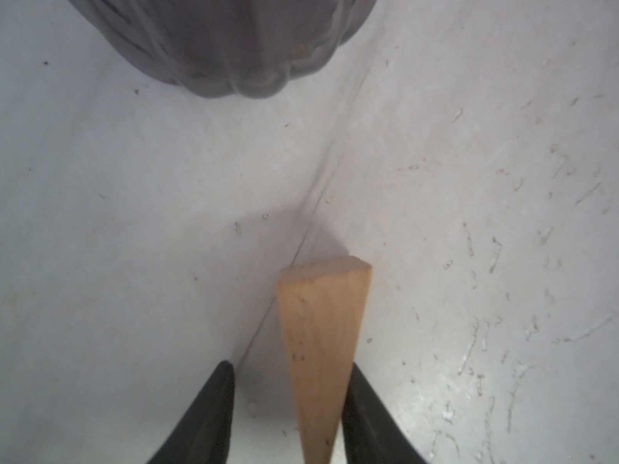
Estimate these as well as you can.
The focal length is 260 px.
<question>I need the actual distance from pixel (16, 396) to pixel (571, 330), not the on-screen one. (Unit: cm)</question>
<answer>19.6 centimetres</answer>
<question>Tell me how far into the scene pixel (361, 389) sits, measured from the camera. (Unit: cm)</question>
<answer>8.0 centimetres</answer>
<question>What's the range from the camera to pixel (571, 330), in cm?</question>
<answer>9.5 centimetres</answer>
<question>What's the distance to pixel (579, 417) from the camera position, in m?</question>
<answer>0.095 metres</answer>
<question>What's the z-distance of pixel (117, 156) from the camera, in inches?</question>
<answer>3.4 inches</answer>
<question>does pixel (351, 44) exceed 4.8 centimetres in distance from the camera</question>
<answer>yes</answer>
